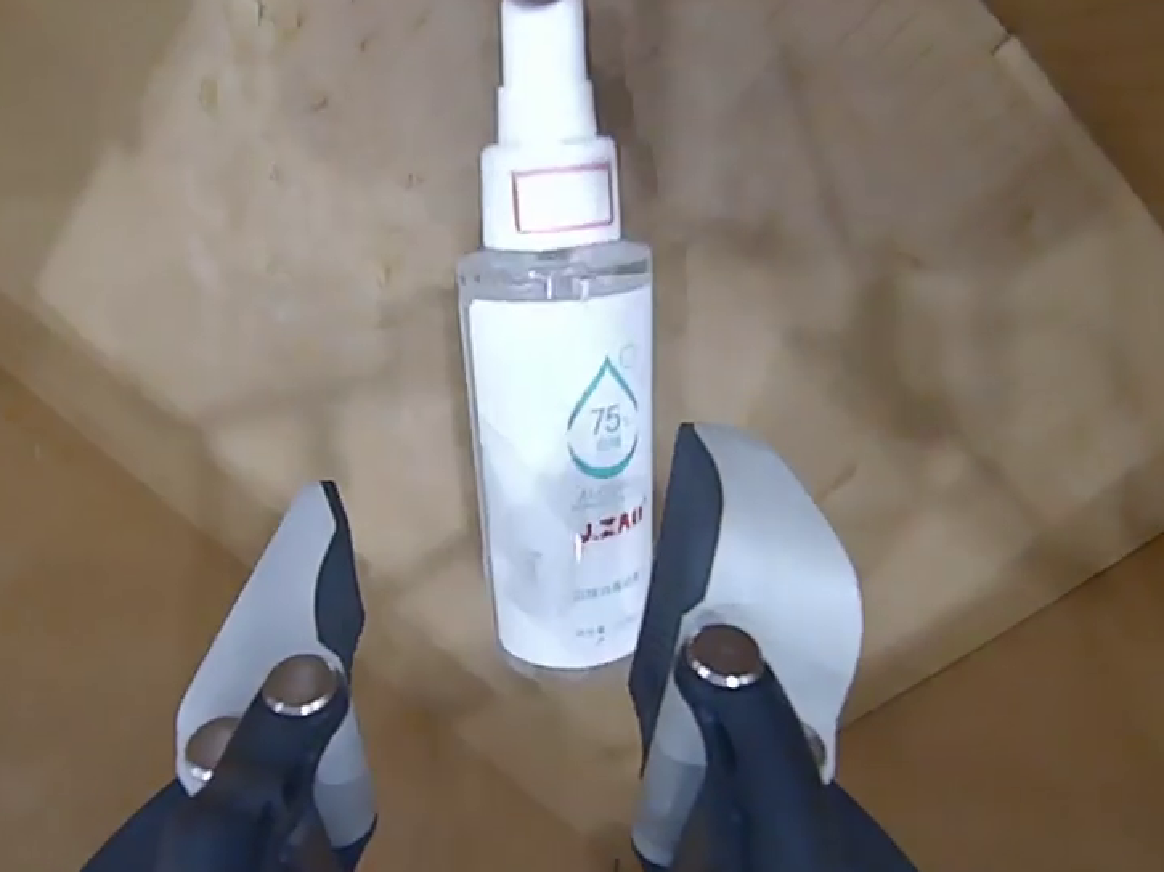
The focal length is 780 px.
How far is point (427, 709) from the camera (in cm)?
23.1
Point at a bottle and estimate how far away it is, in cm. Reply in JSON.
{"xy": [553, 302], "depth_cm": 14.8}
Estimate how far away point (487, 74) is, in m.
0.166
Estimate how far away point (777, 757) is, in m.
0.075
